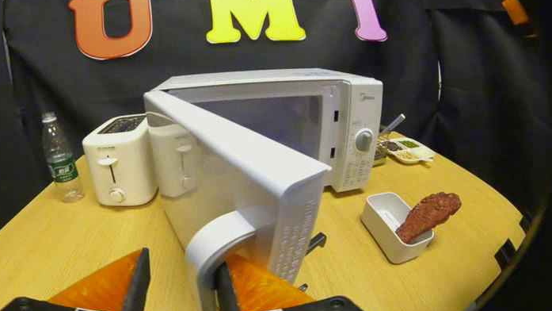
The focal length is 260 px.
Q: What distance is the wooden counter near (40, 255) from the camera at? Give it in centimetres. A rough figure will do.
A: around 24 cm
Q: What's the z-distance of point (303, 117) from the camera? Give it in centimetres. A rough figure will do.
A: around 53 cm
Q: Checking: how far is point (365, 55) from the white door handle near (215, 246)? Give it in centimetres. A rough figure will do.
A: around 99 cm
Q: In this photo, does the white door handle near (215, 246) lie less than 20 cm from the point the shot was taken from? Yes or no?
A: yes
Q: I'd like to know the distance between the white toaster near (116, 159) and the microwave oven near (317, 111). Give it in centimetres. A rough figure will do.
A: around 38 cm
Q: What is the depth value of the white toaster near (116, 159)? Give it in centimetres. A rough figure will do.
A: around 36 cm
Q: Find out if the microwave oven near (317, 111) is farther than 20 cm from the camera
Yes or no?
A: yes
